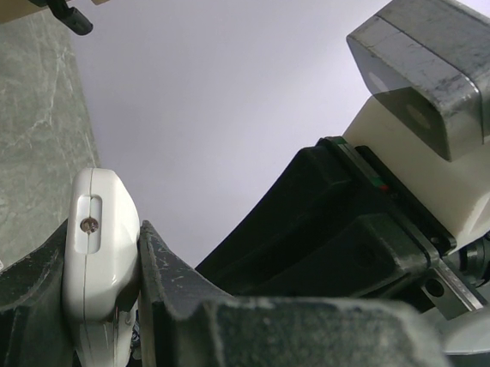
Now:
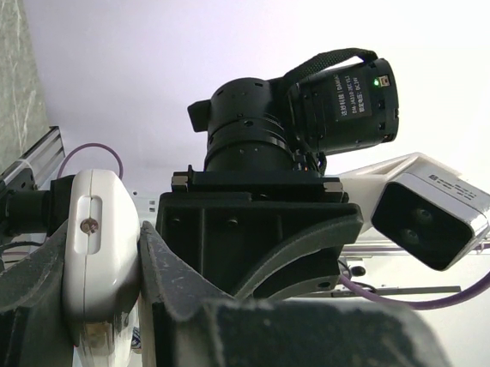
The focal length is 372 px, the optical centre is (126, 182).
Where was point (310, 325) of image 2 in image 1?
on the gripper
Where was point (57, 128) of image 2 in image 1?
hidden
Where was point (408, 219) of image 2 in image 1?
moved
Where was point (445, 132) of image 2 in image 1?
out of view
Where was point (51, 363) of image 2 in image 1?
on the gripper
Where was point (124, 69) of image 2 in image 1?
[192, 214]
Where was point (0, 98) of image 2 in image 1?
hidden
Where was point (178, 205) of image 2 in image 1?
moved
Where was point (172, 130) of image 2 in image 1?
hidden
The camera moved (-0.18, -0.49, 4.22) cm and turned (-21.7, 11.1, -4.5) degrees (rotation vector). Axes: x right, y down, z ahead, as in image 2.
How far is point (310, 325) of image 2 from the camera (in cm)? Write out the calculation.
Match in image 1: it moves with the camera, so can't triangulate
Depth by eye ≈ 3.3 cm
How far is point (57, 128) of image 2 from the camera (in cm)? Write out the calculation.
Match in image 1: hidden, so can't triangulate
Depth by eye ≈ 78.5 cm
